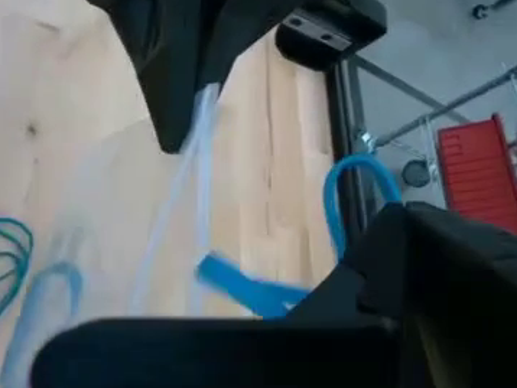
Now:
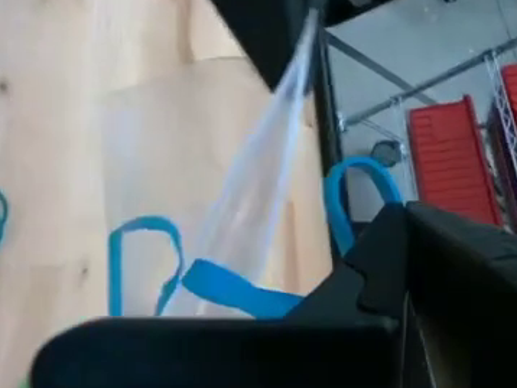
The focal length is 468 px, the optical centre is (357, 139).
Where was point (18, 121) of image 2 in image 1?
[44, 161]
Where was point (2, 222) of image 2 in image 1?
[28, 254]
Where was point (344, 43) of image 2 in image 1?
[372, 65]
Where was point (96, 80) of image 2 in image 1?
[117, 118]
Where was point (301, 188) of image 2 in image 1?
[316, 214]
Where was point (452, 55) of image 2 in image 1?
[484, 71]
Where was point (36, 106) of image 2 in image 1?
[62, 145]
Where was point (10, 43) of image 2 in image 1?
[40, 89]
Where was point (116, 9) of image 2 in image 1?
hidden
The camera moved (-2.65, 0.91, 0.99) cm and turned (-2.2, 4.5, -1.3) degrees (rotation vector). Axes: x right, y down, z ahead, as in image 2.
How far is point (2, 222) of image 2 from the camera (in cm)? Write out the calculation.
Match in image 1: (28, 254)
Lens distortion: too large to triangulate
Estimated depth ≈ 28.0 cm
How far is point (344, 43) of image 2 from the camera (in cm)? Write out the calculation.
Match in image 1: (372, 65)
Lens distortion: small
Corrected for the turn = (372, 65) rotated by (2.2, -4.5, 1.3) degrees = (337, 46)
Parallax in x = 337 − 344 = -7 px, too small to triangulate
Estimated depth ≈ 219.2 cm
